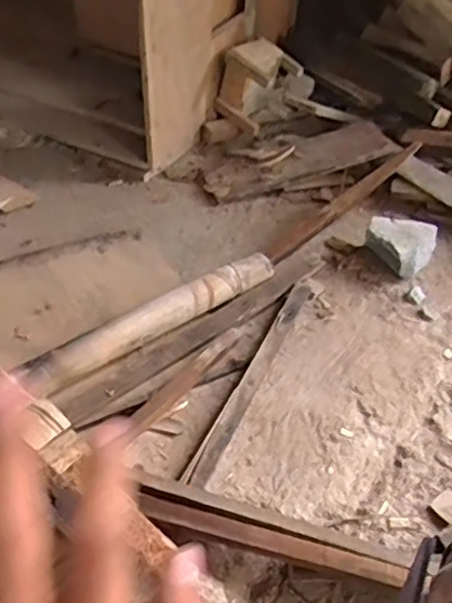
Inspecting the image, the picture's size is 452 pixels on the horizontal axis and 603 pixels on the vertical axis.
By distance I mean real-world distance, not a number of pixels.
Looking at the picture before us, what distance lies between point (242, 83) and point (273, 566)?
1.153m

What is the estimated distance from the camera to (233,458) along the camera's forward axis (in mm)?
1011

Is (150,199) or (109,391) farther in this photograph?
(150,199)

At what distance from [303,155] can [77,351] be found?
77.7cm

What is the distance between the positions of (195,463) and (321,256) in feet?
1.930

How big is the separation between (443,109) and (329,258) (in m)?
0.465

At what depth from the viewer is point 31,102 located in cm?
170.0

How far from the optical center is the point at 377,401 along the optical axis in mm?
1119

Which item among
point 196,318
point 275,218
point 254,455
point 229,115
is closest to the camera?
point 254,455

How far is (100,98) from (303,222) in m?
0.685

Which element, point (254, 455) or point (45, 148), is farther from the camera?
point (45, 148)

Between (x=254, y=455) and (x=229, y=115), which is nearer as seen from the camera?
(x=254, y=455)

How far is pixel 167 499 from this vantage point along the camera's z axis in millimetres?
880

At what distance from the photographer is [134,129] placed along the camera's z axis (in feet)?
5.283

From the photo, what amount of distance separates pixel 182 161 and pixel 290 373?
0.749 metres

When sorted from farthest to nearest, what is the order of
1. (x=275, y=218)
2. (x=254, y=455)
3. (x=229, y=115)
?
(x=229, y=115) → (x=275, y=218) → (x=254, y=455)

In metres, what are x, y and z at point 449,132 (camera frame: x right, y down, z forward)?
(0.506, -0.364, 1.620)

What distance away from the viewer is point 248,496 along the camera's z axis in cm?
95.6

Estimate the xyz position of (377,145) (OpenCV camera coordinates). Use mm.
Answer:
(338, -330, 1585)

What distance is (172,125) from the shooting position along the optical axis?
5.280 feet

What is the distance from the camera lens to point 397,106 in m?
1.776

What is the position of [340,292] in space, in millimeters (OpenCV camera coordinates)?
(224, -9, 1335)

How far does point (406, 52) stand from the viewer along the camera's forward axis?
5.788 feet
